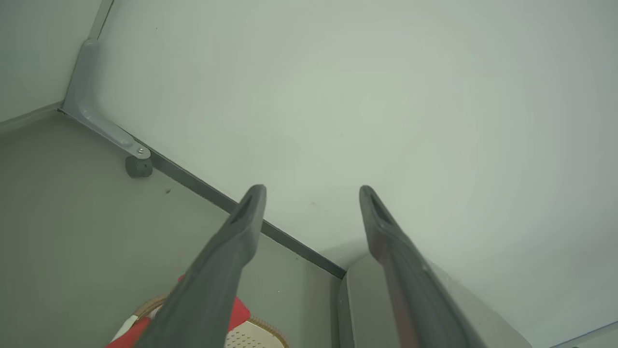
Question: Is pixel (82, 323) farther from the camera than pixel (56, 104), or is it the other way around?
Answer: pixel (56, 104)

Question: Is pixel (492, 242) farther from the camera than pixel (156, 141), or is it the other way around?
Answer: pixel (492, 242)

Question: Is pixel (291, 213) farther from the camera than pixel (533, 65), or is it the other way around?
Answer: pixel (291, 213)

Question: i need the depth for pixel (371, 326)
(Unit: meters)
Answer: around 0.603 m

